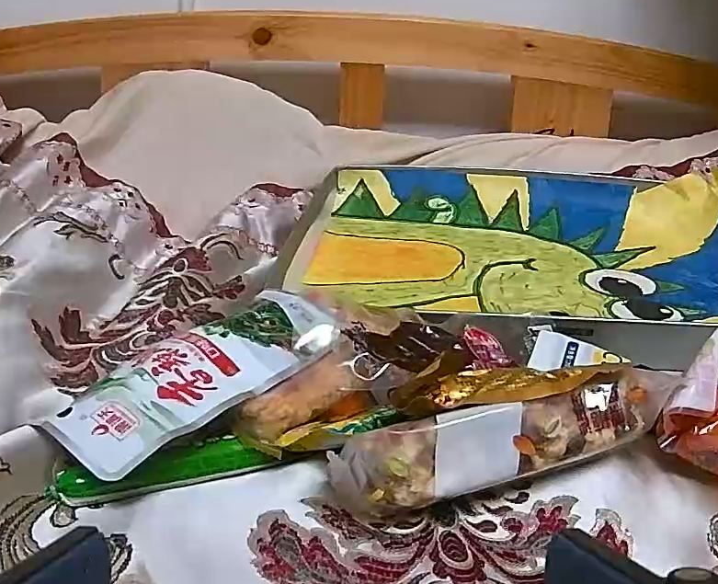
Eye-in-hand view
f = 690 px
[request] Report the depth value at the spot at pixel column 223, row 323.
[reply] about 32.9 centimeters
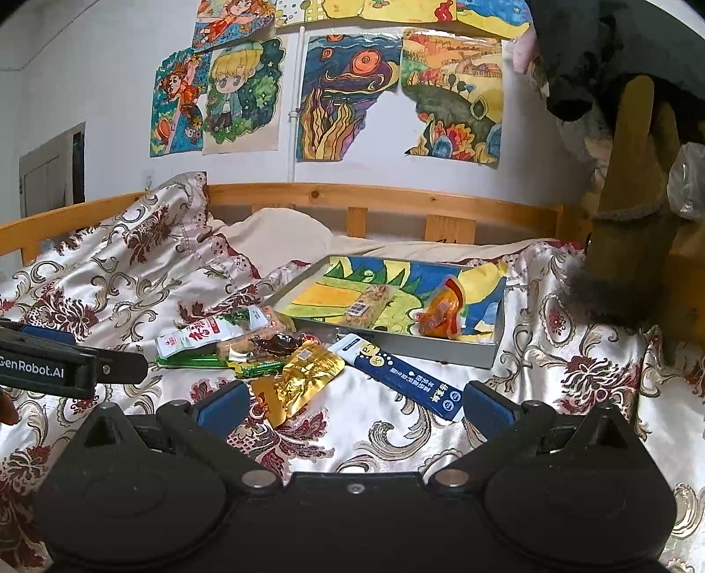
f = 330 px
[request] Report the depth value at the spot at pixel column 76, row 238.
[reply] about 46.8 centimeters
